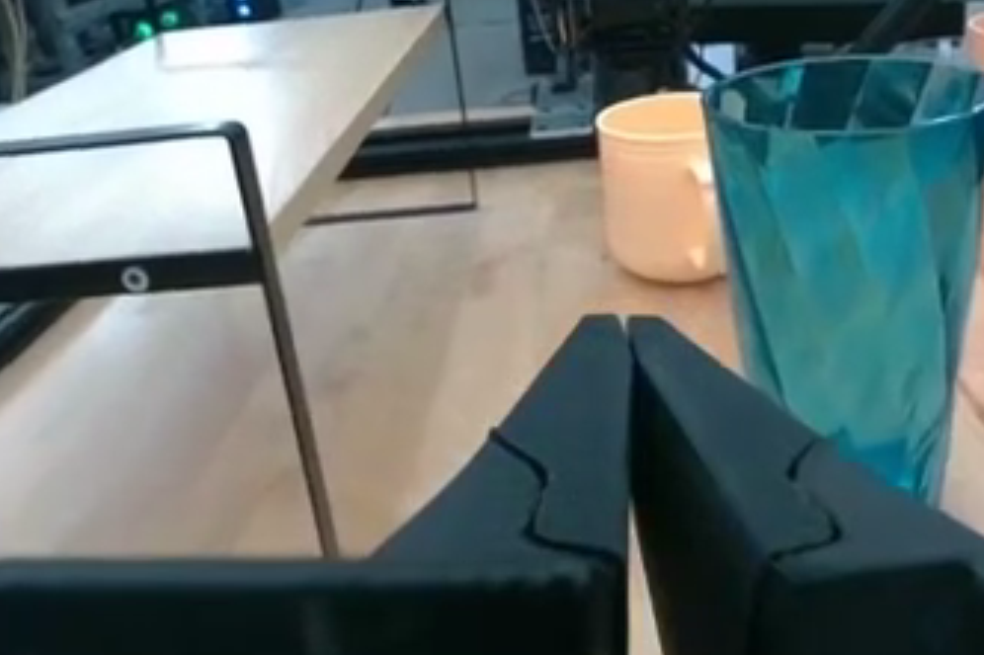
Which direction, right or left, should a viewer glance to move from the orange handled mug @ (x=659, y=253) over to the translucent teal tumbler @ (x=849, y=140) in this picture? Return JSON. -> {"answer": "right"}
Would the orange handled mug @ (x=659, y=253) need a longer hook than the translucent teal tumbler @ (x=849, y=140) to pull it in to the camera? Return JSON. -> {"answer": "yes"}
Which would a vertical shutter slit moving right-to-left across the frame expose last, the translucent teal tumbler @ (x=849, y=140) or the orange handled mug @ (x=659, y=253)? Return JSON. -> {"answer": "the orange handled mug"}
Sweeping upward from the bottom border of the picture, would the orange handled mug @ (x=659, y=253) be reached before the translucent teal tumbler @ (x=849, y=140)? Return JSON. -> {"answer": "yes"}
Does the orange handled mug @ (x=659, y=253) fail to be nearer the camera than the translucent teal tumbler @ (x=849, y=140)? Return JSON. -> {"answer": "yes"}
